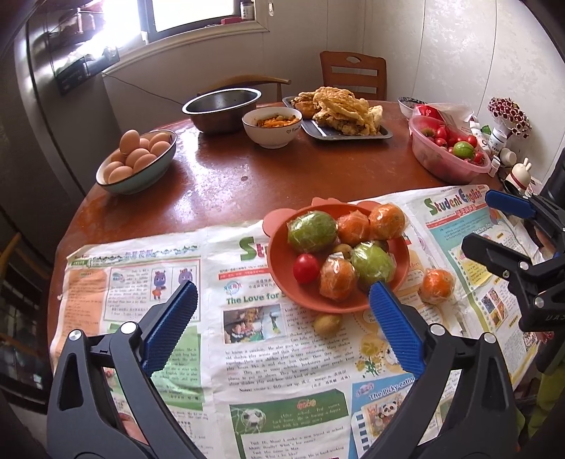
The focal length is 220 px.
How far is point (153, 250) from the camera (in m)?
0.249
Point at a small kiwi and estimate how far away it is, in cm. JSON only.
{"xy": [327, 322], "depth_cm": 17.6}
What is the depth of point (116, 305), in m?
0.199
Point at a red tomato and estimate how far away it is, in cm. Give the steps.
Location: (305, 267)
Opposite edges: (306, 253), (306, 285)
Size in pixels = 285 - 253 = 32 px
Actual size ≈ 3.1 cm
Depth = focal length · actual size / size in pixels = 220 · 3.1 / 32 = 21.3 cm
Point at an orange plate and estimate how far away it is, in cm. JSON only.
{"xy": [283, 279], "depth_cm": 20.9}
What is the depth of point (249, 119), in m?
0.400
